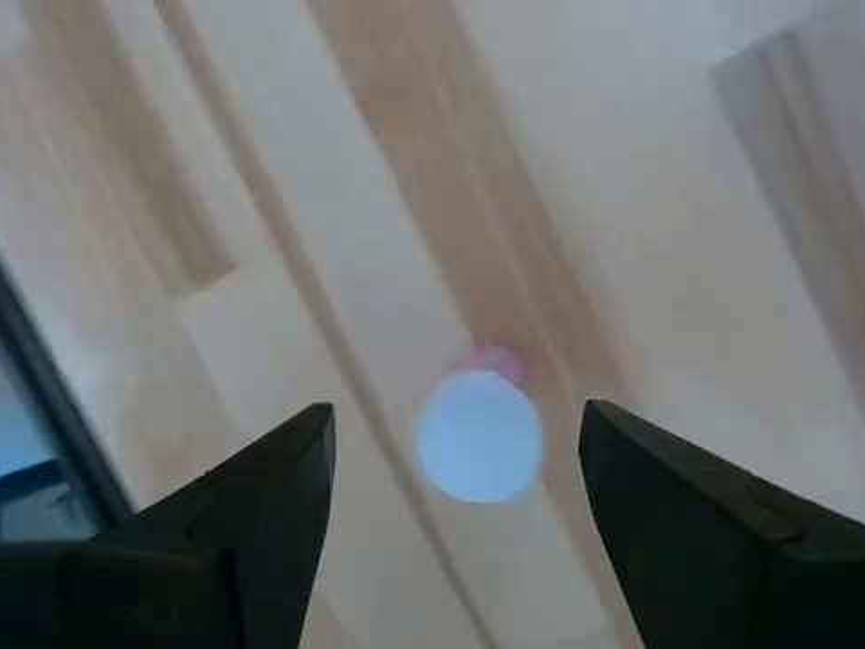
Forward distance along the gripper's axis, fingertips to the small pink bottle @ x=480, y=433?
Approximately 0.5 inches.
